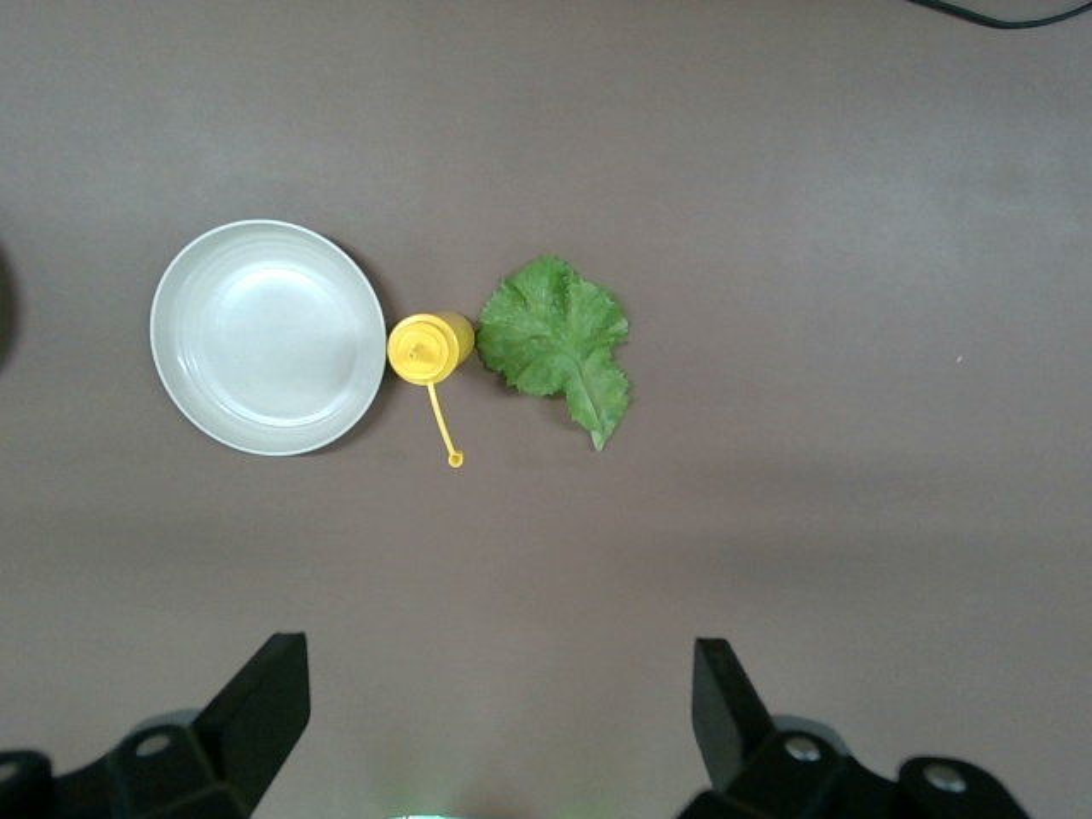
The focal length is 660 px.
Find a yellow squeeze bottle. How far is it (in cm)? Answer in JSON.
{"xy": [430, 345], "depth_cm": 42.9}
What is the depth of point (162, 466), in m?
0.599
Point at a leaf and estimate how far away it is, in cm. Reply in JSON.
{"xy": [551, 331], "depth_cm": 56.9}
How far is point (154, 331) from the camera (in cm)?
55.0
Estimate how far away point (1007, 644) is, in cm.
64.2
